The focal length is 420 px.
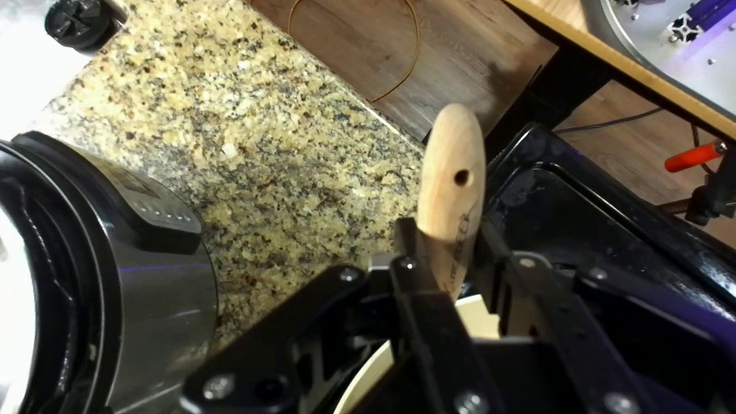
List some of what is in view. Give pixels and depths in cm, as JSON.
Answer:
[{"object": "wooden spoon", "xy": [445, 198], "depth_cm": 14.6}]

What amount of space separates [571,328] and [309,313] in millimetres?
59

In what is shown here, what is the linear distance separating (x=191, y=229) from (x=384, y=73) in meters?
1.116

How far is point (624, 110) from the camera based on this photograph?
132.3 cm

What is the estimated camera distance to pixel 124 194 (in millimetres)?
263

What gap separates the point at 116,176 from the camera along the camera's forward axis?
0.912 ft

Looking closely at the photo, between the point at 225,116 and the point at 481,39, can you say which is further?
the point at 481,39

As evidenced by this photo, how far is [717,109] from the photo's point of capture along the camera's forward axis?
38.8 centimetres

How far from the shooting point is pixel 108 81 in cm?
44.2

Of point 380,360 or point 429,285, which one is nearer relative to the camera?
point 429,285

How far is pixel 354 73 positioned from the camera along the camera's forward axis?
134.1cm

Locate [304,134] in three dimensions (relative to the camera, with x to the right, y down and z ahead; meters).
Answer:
(-0.067, -0.074, 0.429)

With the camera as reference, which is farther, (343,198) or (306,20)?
(306,20)

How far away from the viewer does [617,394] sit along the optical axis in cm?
7.0

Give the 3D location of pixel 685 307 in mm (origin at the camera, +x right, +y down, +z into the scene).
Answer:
(78, 25, 105)

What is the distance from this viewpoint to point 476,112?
51.78 inches

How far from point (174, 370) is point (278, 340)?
0.260 m

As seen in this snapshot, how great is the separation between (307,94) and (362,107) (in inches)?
2.29
